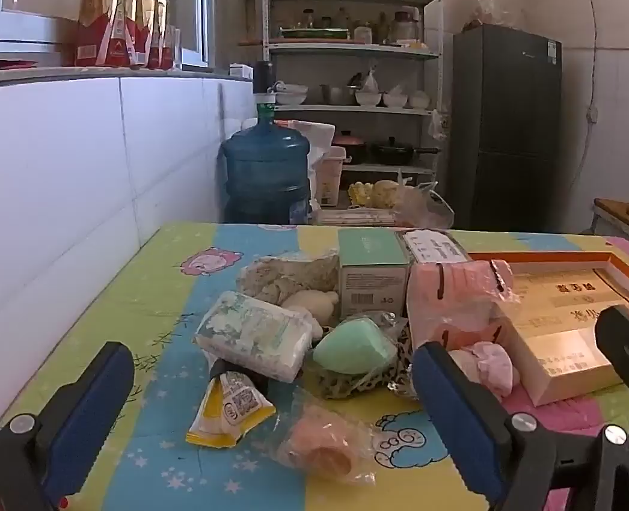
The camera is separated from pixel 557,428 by 9 inches.
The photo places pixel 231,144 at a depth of 41 inches.
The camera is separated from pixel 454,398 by 3 inches.
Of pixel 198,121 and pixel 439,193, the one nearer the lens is pixel 198,121.
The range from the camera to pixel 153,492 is 7 inches.
